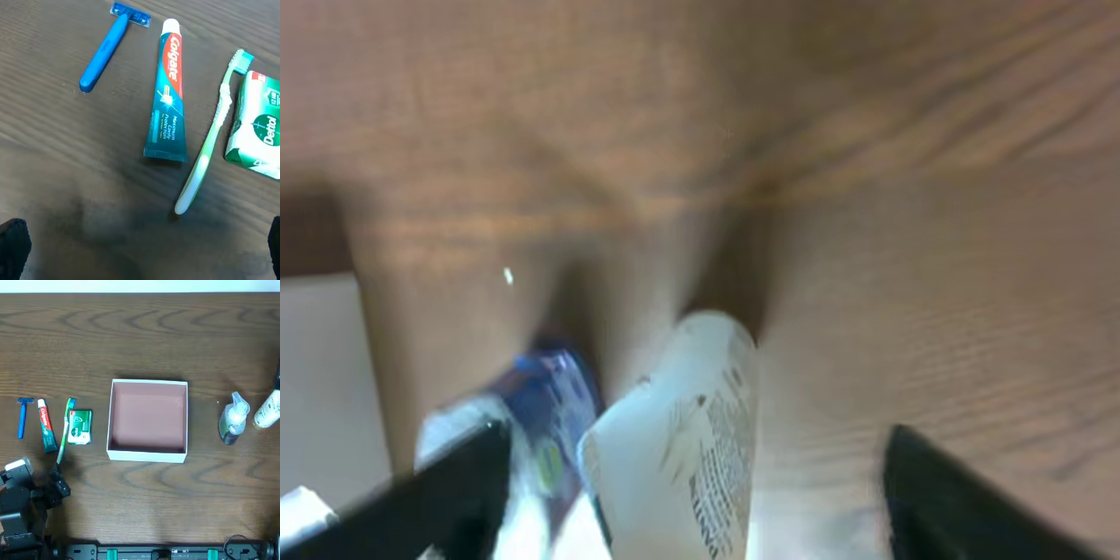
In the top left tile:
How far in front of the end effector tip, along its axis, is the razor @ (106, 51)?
Around 168mm
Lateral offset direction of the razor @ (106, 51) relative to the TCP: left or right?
Left
